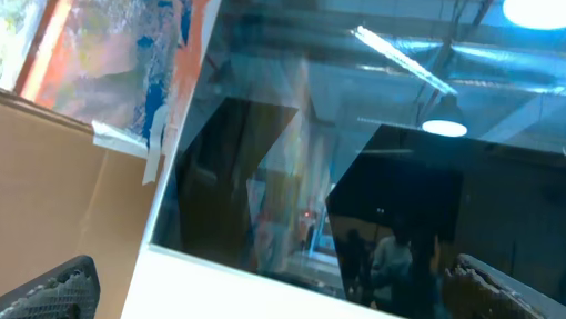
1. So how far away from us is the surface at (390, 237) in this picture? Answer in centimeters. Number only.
83
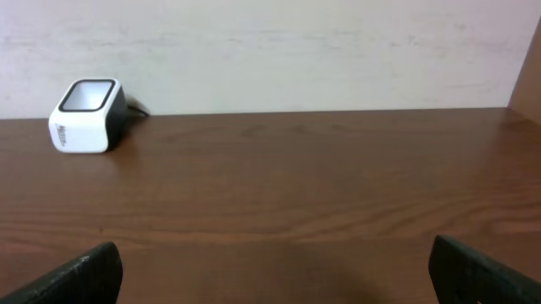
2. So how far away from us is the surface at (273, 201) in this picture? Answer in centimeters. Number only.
37
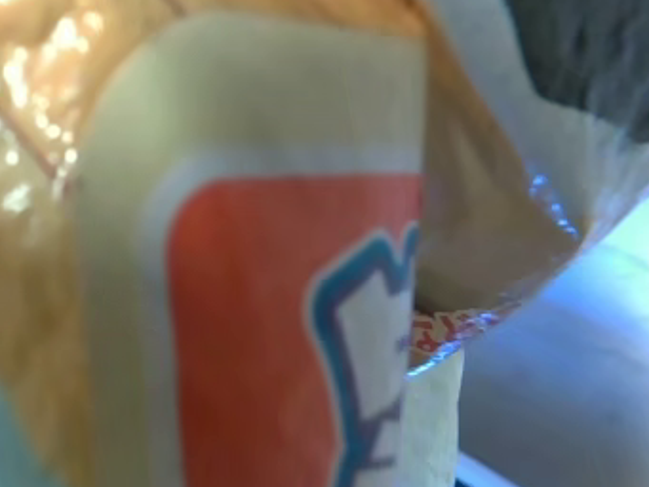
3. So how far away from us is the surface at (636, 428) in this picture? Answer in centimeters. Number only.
21
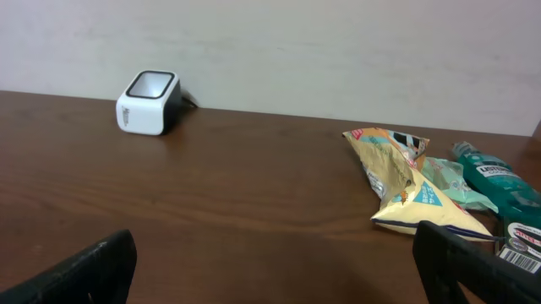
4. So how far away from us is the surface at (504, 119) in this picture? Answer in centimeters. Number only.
60
